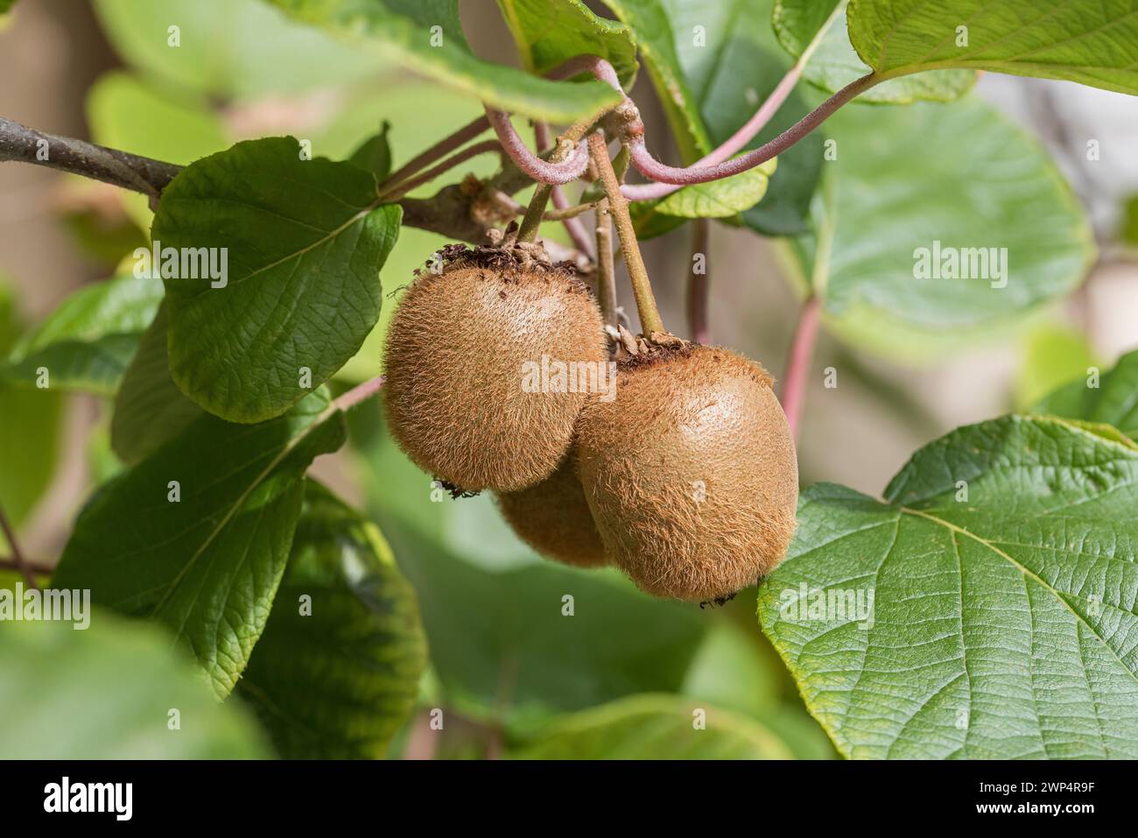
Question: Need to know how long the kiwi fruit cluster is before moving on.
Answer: Approximately 103 mm

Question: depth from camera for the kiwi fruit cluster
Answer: Approximately 361 mm

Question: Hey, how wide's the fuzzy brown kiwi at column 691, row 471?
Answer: Approximately 48 mm

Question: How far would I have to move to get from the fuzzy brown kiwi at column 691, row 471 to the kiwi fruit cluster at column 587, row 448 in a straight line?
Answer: Approximately 25 mm

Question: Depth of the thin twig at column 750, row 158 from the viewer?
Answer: Approximately 371 mm

